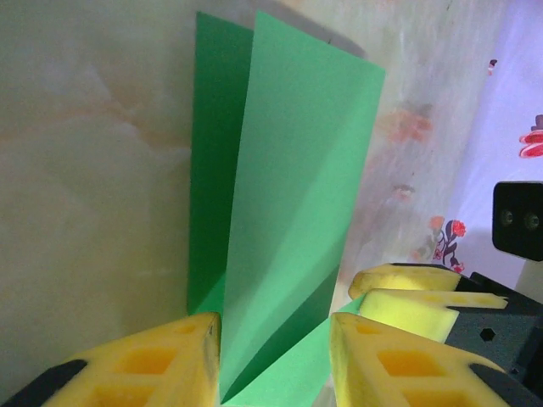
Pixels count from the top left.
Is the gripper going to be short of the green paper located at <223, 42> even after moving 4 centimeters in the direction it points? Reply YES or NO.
NO.

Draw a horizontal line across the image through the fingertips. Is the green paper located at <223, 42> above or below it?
Above.

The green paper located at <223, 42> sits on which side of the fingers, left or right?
Left.

